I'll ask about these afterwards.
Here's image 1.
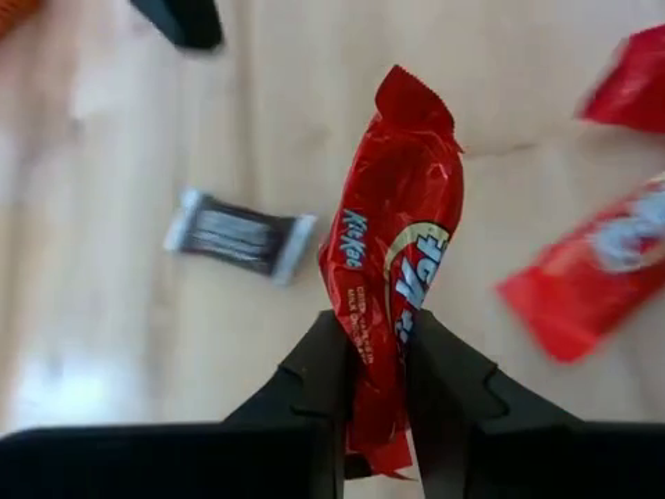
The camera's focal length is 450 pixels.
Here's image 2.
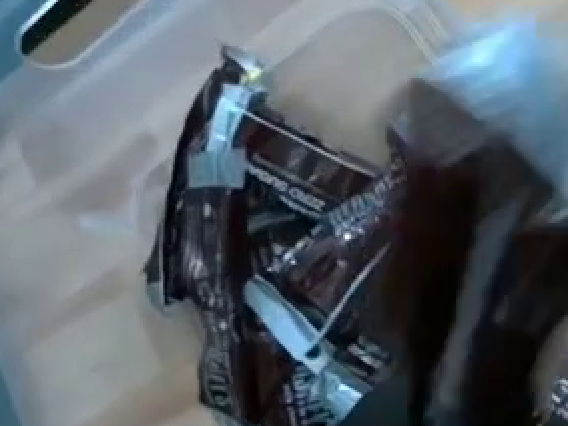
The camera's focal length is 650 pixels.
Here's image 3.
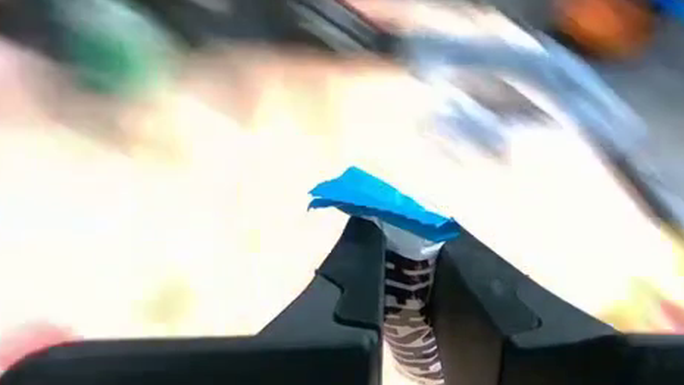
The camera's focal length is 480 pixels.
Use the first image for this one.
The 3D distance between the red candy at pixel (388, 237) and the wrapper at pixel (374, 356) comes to 2.5 cm.
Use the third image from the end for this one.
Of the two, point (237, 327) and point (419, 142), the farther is point (237, 327).
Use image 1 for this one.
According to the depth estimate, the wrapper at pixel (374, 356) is 9.0 cm from the camera.
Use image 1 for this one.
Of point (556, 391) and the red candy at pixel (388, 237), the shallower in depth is the red candy at pixel (388, 237).
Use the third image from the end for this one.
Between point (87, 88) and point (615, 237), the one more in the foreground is point (615, 237).
